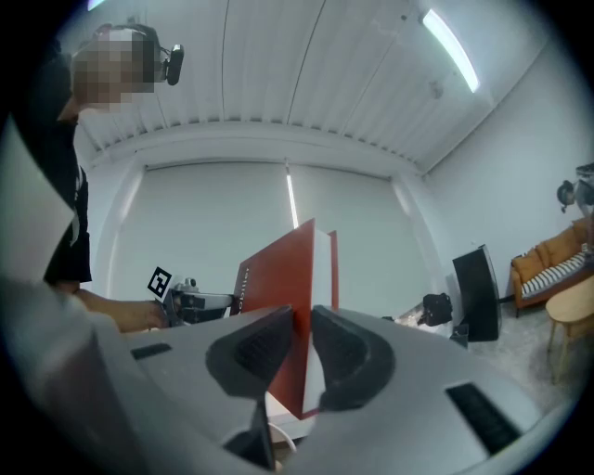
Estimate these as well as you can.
The range from the camera to point [256, 231] is 44.0 in.
The photo places point [182, 263] at a depth of 33.7 in.
From the viewpoint of this photo, point [390, 262] is 53.5 in away.
Along the camera's viewing axis, point [340, 273] is 45.6 in out.
